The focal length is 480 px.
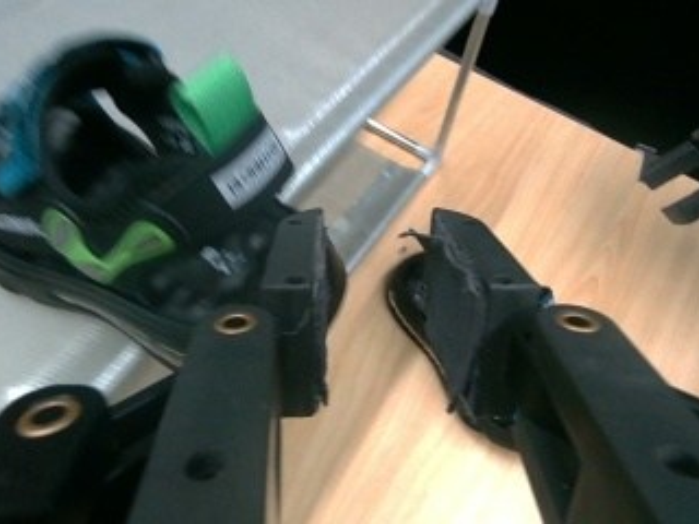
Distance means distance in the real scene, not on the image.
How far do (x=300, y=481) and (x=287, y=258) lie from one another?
0.29 metres

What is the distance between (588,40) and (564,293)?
791 mm

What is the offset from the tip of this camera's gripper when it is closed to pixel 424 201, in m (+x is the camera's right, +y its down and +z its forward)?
(0.070, -0.054, 0.357)

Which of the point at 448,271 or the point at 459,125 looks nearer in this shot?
the point at 448,271

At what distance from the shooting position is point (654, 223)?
47.1cm

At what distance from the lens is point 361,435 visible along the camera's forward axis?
13.87 inches

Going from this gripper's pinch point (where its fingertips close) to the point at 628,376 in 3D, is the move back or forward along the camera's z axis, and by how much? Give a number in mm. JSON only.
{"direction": "back", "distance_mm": 45}

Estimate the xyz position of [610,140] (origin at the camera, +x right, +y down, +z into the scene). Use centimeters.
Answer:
(28.8, -13.4, 52.4)

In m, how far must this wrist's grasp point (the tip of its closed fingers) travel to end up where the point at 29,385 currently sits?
0.15

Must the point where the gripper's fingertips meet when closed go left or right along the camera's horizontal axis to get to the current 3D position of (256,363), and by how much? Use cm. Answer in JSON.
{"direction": "left", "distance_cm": 1.7}

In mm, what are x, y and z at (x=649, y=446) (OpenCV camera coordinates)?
(33, 20, 52)

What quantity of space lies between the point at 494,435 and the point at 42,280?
0.30m

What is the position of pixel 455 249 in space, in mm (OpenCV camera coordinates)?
(22, -2, 98)

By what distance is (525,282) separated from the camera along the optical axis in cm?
8.3

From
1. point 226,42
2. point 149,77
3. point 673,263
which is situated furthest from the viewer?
point 673,263

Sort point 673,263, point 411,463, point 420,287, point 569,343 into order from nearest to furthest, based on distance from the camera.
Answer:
point 569,343, point 411,463, point 420,287, point 673,263

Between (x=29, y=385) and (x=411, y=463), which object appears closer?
(x=29, y=385)

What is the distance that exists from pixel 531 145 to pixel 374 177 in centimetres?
18.1

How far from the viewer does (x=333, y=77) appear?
26.6cm

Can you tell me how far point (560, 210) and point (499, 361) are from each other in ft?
1.41

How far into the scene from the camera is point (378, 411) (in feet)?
1.19

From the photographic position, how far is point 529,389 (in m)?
0.08

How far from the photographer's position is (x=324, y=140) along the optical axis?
0.24 meters

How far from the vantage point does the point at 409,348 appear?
38.9cm

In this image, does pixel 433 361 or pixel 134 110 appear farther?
pixel 433 361

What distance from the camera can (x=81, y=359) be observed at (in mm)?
178

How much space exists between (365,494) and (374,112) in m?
0.26
